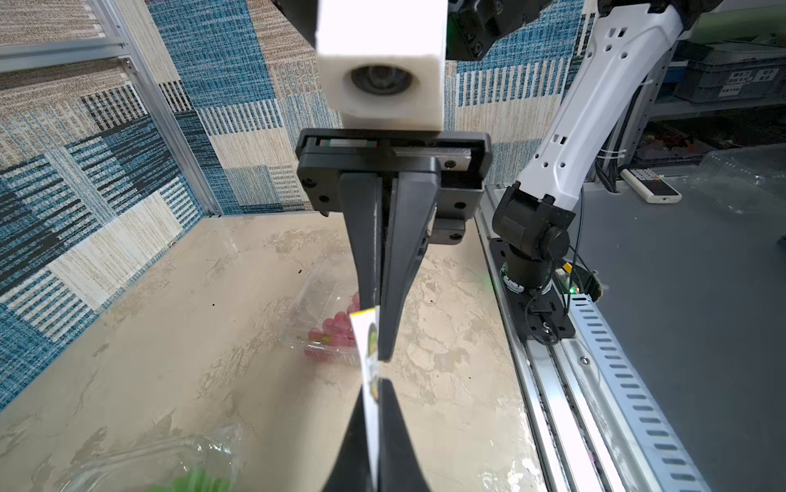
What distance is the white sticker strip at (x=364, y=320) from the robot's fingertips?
3.3 cm.

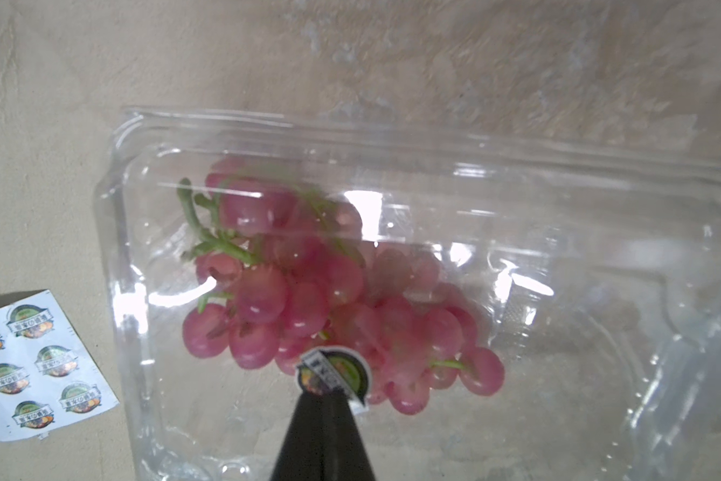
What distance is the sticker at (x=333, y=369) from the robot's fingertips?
1.1 cm.

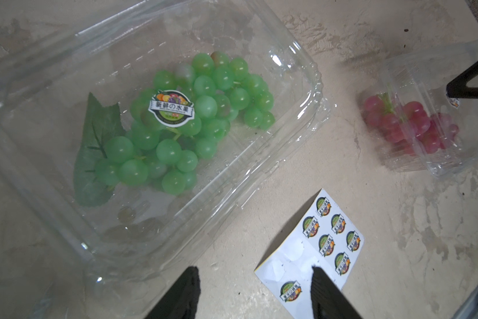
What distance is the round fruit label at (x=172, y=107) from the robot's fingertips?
9.9 cm.

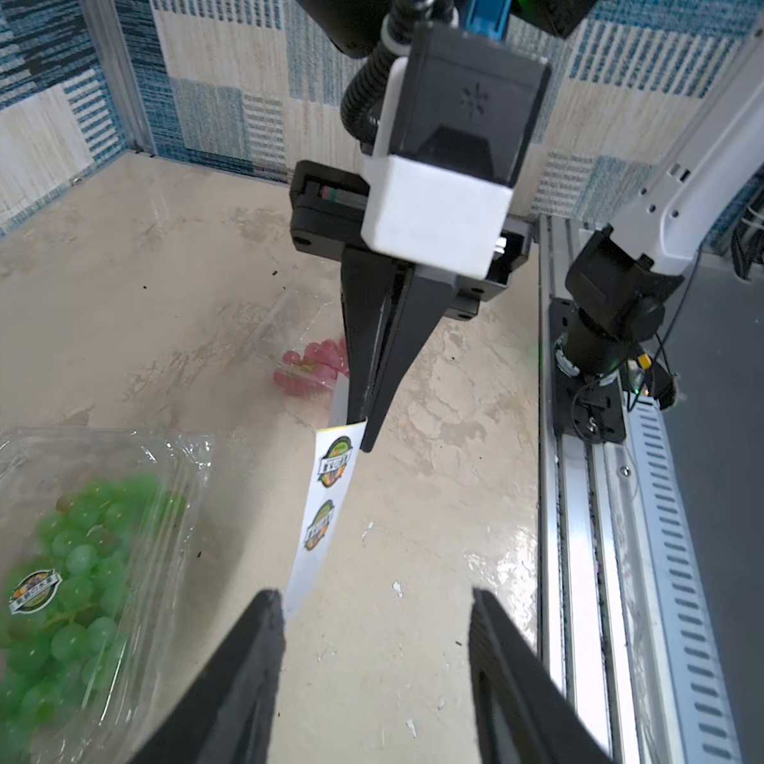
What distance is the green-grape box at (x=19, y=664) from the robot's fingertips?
28.3 cm.

